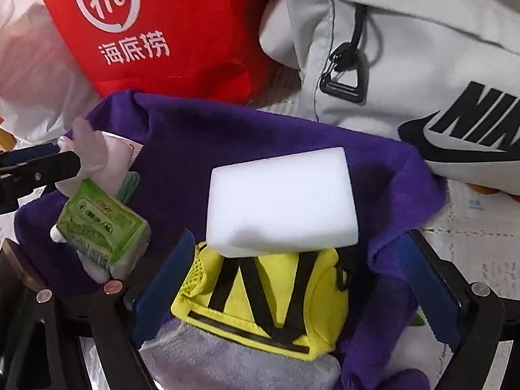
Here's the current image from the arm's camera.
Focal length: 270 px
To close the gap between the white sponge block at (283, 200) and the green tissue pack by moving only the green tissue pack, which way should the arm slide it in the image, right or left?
right

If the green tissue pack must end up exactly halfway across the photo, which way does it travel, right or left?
right

